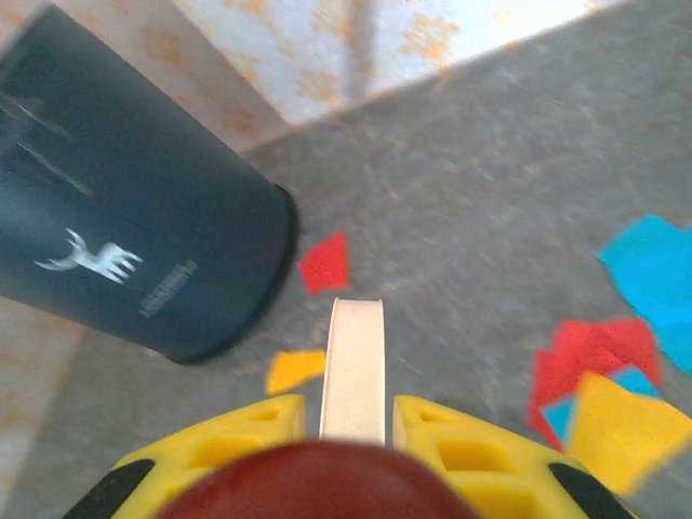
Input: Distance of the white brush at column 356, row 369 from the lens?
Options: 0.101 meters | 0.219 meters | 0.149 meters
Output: 0.149 meters
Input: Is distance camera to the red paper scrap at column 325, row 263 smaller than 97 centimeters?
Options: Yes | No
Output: Yes
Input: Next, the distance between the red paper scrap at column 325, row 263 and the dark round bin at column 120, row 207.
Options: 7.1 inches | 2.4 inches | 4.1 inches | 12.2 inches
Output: 7.1 inches
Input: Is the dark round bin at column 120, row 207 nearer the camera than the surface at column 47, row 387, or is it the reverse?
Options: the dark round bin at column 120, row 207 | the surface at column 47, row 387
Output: the dark round bin at column 120, row 207
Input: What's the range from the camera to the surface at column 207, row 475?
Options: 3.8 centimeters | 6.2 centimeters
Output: 6.2 centimeters
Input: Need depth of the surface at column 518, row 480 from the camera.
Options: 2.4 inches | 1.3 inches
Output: 2.4 inches
